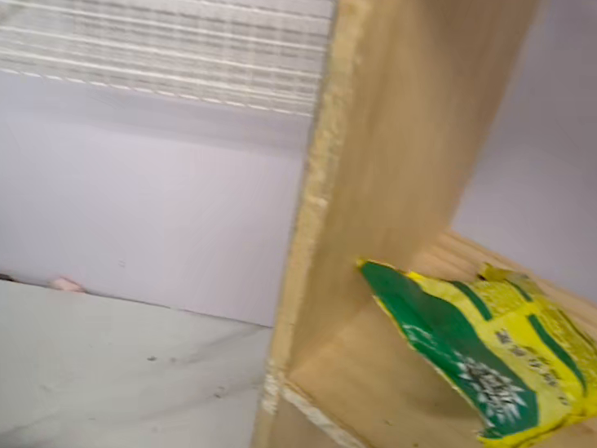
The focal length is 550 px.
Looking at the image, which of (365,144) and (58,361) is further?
(58,361)

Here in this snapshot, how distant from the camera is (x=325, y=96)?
0.689ft

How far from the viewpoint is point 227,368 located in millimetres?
565

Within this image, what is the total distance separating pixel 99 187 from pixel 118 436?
226mm

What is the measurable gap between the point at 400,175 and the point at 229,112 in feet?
0.794

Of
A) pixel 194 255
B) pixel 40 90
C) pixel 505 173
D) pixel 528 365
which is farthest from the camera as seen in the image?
pixel 194 255

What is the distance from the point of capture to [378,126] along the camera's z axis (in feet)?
0.781

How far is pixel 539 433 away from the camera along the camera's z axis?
0.802 feet

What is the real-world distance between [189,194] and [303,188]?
0.317 metres

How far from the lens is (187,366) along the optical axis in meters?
0.557

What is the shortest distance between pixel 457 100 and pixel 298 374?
6.14 inches

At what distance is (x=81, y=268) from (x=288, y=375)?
0.381m

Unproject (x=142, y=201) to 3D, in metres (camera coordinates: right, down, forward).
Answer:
(-0.158, -0.020, 0.537)

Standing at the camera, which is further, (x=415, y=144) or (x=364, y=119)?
(x=415, y=144)

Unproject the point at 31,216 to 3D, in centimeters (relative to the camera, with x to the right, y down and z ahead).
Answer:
(-28.4, -0.8, 55.5)

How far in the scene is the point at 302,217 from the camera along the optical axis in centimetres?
23.9

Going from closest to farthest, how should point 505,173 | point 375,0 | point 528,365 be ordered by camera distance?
point 375,0 → point 528,365 → point 505,173

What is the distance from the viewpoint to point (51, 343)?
0.547m

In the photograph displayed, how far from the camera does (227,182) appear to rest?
0.522 meters

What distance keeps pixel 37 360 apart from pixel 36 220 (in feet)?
0.449

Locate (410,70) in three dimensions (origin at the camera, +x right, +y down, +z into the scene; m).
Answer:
(0.043, -0.057, 0.238)

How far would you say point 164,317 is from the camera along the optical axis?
60.3cm
